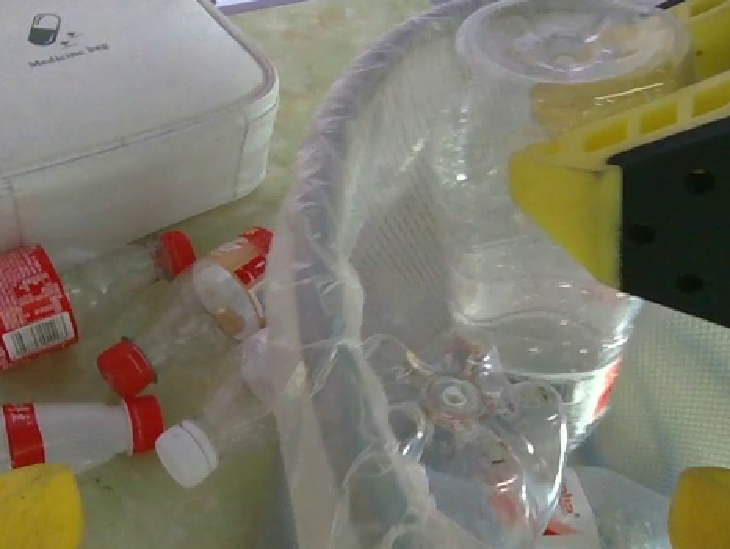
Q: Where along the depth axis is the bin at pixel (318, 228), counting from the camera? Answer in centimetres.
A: Approximately 11.6 cm
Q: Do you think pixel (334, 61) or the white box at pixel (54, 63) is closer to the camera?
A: The white box at pixel (54, 63)
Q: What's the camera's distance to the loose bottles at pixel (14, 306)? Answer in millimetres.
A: Approximately 321 mm
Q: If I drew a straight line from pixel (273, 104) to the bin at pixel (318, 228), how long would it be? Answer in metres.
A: Approximately 0.348 m
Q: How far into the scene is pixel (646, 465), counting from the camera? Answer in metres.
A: Approximately 0.438 m
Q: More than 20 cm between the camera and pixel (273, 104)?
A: Yes
